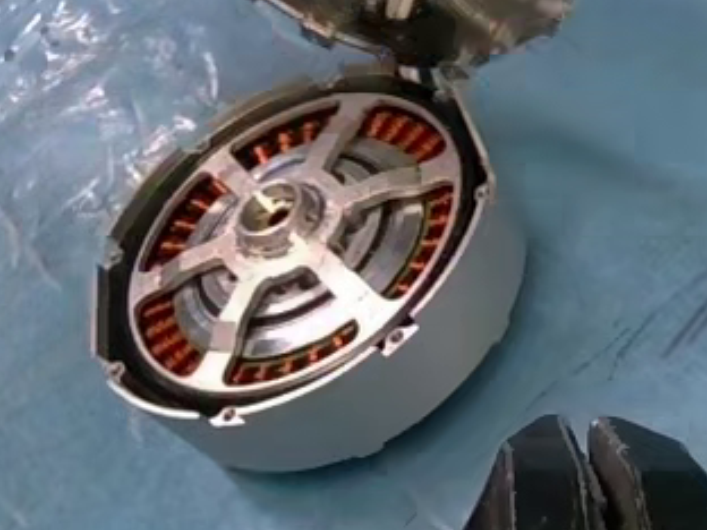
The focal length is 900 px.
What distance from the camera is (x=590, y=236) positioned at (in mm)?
192

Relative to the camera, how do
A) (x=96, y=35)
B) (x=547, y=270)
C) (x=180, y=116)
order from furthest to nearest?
(x=96, y=35)
(x=180, y=116)
(x=547, y=270)

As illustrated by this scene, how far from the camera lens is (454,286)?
0.163 metres

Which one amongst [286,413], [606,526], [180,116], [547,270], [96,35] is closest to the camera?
[606,526]

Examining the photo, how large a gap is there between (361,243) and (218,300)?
0.104 feet

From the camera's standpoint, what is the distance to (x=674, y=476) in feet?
0.245

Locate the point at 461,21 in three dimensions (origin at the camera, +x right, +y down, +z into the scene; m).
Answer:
(0.022, -0.049, 0.186)

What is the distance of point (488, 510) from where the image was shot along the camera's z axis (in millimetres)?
77

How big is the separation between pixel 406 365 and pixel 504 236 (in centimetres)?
3.3

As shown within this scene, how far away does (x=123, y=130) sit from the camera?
12.35 inches

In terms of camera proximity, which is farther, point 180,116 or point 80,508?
point 180,116

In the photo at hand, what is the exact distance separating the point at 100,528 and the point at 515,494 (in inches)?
6.09

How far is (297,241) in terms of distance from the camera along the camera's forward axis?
0.604ft

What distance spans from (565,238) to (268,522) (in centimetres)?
8.8

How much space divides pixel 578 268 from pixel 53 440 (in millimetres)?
138

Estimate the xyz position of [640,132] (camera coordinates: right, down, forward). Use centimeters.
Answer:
(6.7, -3.1, 20.5)

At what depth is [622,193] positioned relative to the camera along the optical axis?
0.196m

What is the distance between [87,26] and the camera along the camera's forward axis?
380mm

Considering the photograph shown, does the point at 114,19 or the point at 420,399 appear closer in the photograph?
the point at 420,399

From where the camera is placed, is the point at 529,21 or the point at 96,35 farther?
the point at 96,35

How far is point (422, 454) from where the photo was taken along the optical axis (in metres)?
0.178

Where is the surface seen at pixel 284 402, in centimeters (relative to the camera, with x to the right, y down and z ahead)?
(-1.2, 2.5, 16.1)

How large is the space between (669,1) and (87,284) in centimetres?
17.8
